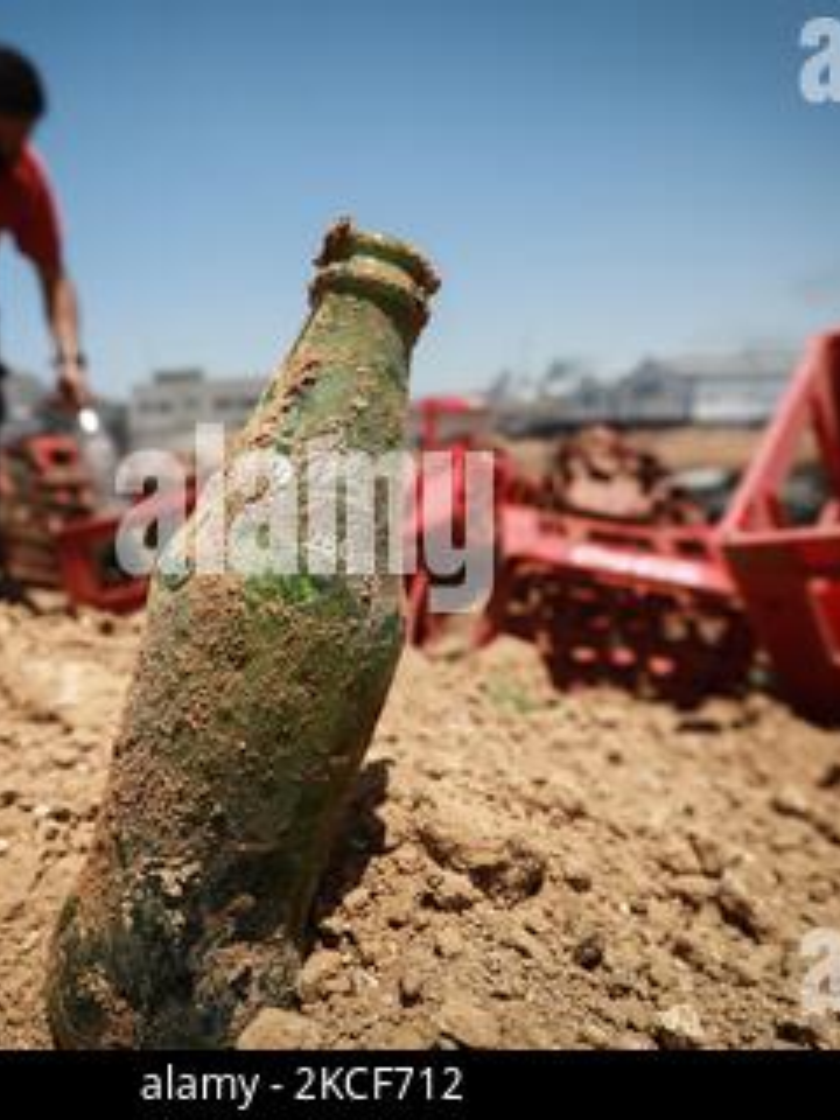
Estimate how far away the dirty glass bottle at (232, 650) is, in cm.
23.2
